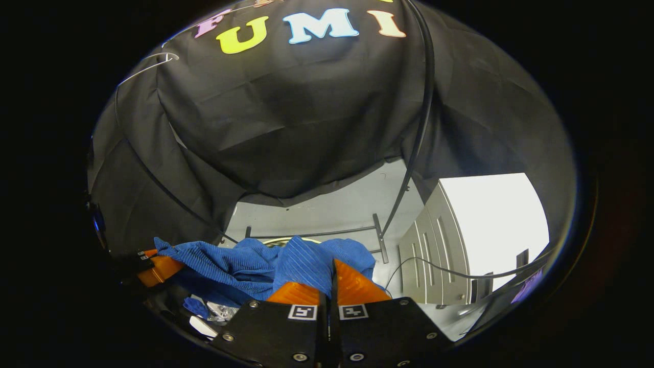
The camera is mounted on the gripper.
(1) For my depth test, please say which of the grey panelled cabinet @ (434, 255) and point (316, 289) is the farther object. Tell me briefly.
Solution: The farther one is the grey panelled cabinet @ (434, 255).
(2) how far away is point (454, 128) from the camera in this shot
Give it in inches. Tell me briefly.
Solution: Looks like 25.7 inches.
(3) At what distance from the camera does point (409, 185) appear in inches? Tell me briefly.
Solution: It's 43.8 inches away.
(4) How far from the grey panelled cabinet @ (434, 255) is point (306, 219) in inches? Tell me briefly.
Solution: About 36.8 inches.
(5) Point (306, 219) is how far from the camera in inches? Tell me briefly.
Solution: Roughly 46.7 inches.
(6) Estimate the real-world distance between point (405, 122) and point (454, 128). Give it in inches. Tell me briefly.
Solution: My estimate is 13.8 inches.
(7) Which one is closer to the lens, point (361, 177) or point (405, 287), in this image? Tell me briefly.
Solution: Point (405, 287) is in front.
